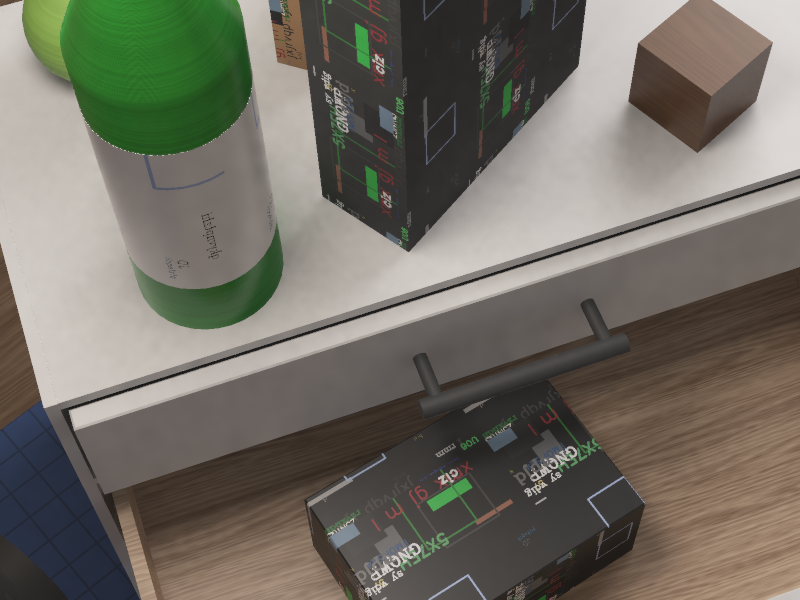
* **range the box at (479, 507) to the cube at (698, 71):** 261 mm
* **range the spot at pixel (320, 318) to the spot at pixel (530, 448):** 157 mm
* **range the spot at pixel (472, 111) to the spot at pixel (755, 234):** 184 mm
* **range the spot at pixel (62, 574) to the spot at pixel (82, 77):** 671 mm
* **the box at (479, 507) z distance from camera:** 842 mm
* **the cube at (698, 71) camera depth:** 790 mm
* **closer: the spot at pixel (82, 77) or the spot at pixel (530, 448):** the spot at pixel (82, 77)
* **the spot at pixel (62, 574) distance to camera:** 1203 mm
